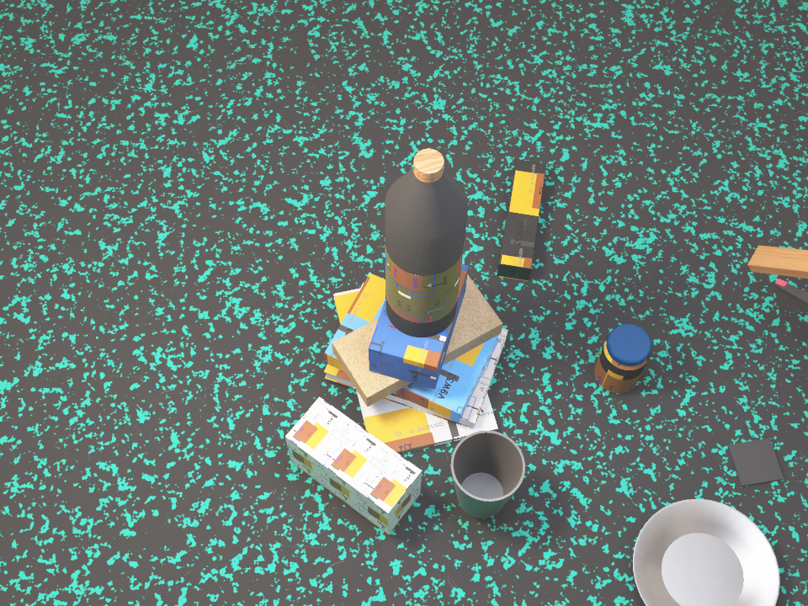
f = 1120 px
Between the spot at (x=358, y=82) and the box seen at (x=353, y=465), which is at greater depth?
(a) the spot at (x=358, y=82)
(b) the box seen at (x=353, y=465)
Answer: a
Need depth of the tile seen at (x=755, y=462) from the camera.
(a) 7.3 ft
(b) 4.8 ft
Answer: b
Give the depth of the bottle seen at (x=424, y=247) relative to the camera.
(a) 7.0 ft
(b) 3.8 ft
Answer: b
